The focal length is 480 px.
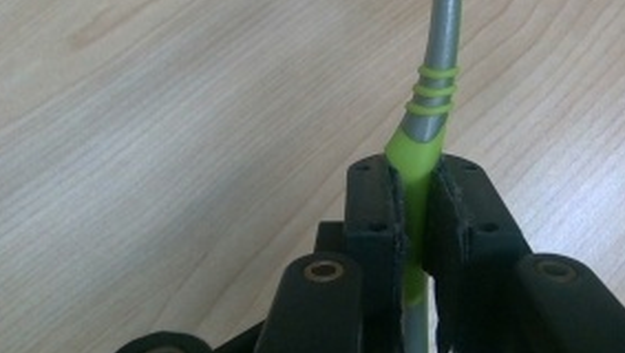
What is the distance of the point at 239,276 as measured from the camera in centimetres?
17.9

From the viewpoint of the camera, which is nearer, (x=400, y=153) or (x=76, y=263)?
(x=400, y=153)

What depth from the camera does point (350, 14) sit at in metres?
0.192

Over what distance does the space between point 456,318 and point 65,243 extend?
15.2cm

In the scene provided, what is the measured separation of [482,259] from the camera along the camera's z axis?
7.6cm

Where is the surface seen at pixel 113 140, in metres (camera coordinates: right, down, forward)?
(-0.073, -0.013, 0.186)

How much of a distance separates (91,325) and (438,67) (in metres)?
0.152

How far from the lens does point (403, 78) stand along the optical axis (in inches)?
7.40

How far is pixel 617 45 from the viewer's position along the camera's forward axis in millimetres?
189

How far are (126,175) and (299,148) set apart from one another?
2.51 inches

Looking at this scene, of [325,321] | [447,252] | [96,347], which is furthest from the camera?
[96,347]

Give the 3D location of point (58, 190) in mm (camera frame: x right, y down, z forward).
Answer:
(-91, 5, 184)

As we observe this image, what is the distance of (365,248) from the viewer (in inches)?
3.13

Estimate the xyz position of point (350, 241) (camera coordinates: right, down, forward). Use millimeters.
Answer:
(6, 11, 80)

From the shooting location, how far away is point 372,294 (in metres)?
0.081

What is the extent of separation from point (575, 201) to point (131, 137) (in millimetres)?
173

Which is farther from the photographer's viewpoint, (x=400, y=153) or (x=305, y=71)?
(x=305, y=71)

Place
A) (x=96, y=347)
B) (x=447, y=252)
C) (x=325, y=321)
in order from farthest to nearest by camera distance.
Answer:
(x=96, y=347)
(x=447, y=252)
(x=325, y=321)

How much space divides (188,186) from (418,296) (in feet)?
0.345

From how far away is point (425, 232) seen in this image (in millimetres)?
107

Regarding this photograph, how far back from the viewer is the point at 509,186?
7.14 inches

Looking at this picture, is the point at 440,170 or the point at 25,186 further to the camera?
the point at 25,186

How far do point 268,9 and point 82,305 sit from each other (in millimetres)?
129
